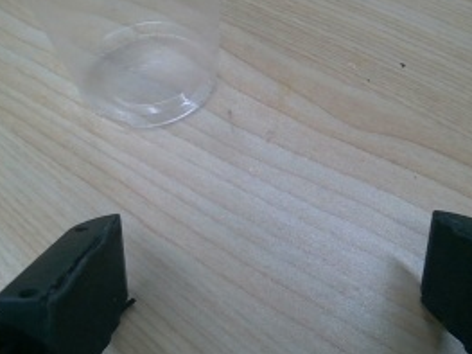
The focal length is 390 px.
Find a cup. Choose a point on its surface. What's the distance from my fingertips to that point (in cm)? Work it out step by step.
Where the fingertips would meet: pixel (270, 236), depth ≈ 11.2 cm
Cup: pixel (133, 38), depth ≈ 10.3 cm
Forward = object depth − fingertip depth = 10.3 − 11.2 = -0.9 cm
Right of the fingertips ≈ -3.7 cm
Down from the fingertips ≈ -5.3 cm
Distance = √(forward² + right² + down²) = √((-0.9)² + (-3.7)² + (-5.3)²) = 6.5 cm
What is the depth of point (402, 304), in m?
0.101
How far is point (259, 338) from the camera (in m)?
0.097
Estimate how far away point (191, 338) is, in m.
0.097
